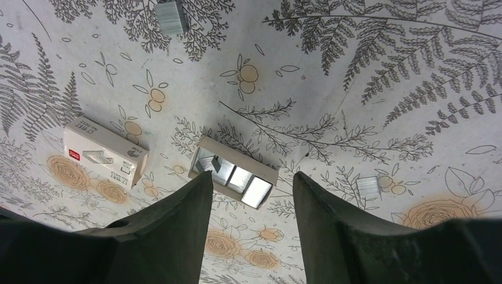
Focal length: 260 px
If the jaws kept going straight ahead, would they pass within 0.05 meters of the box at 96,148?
no
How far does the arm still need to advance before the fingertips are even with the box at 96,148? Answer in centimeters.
~2.8 centimeters
